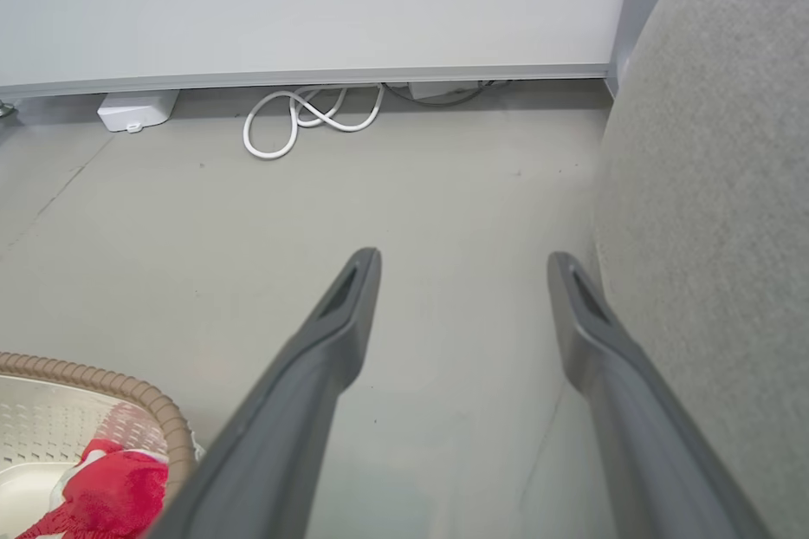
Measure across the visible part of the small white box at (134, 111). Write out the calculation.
Real size ≈ 10.2 cm
Edge pixels: (98, 114), (171, 110)
Size in pixels = √((171 - 98)² + (114 - 110)²) = 73 px
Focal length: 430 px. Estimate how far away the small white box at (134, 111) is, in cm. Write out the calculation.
Distance from the camera = focal length × real size / size in pixels = 430 × 10.2 / 73 = 60.1 cm
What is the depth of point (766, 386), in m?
0.120
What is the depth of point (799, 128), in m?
0.119
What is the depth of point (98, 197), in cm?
53.7
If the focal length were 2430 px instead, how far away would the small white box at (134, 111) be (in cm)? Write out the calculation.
Distance from the camera = focal length × real size / size in pixels = 2430 × 10.2 / 73 = 339.5 cm
